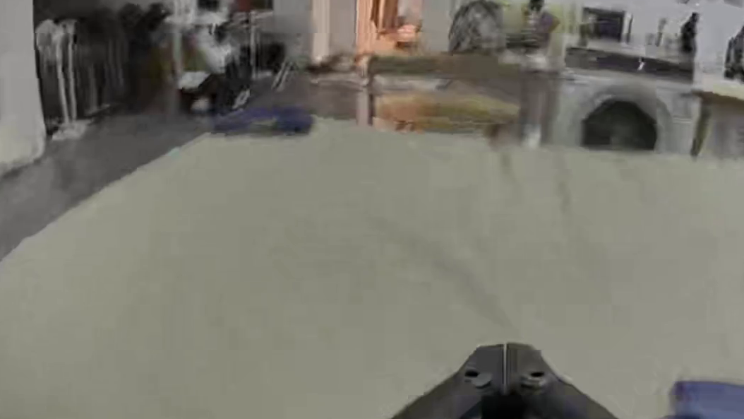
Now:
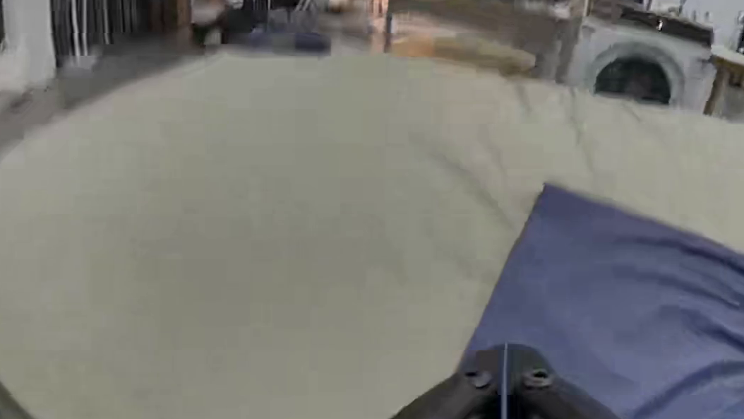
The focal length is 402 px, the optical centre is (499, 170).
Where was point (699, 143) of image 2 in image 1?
[689, 193]
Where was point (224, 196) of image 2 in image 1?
[218, 312]
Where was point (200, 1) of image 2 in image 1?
[185, 67]
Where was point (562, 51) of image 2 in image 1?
[546, 103]
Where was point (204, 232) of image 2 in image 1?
[203, 354]
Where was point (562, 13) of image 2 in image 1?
[542, 62]
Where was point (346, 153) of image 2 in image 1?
[334, 255]
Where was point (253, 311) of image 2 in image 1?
out of view
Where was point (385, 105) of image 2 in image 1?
[370, 193]
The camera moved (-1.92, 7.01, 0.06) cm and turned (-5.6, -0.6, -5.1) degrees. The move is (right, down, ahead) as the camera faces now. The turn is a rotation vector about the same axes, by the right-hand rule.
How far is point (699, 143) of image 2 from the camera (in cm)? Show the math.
Same point in image 1: (689, 193)
Lens distortion: too large to triangulate
Depth by eye ≈ 89.7 cm
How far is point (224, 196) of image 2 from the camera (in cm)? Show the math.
Same point in image 1: (218, 312)
Lens distortion: too large to triangulate
Depth by eye ≈ 40.0 cm
